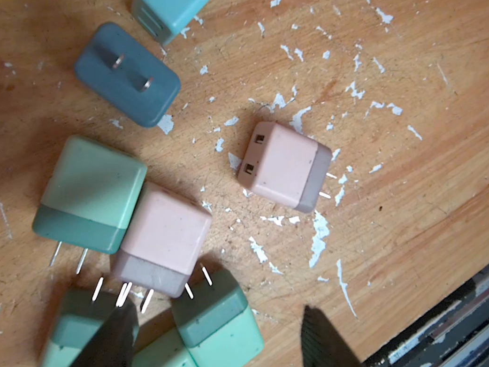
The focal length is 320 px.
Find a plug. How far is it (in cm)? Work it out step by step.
Pixel: (282, 164)
Edges: (246, 148), (323, 181)
Size in pixels = √((323 - 246)² + (181 - 148)²) = 84 px
Real size ≈ 5.0 cm
Depth = focal length × real size / size in pixels = 320 × 5.0 / 84 = 19.0 cm
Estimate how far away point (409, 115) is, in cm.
24.8
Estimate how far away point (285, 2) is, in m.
0.20
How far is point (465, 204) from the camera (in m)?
0.28
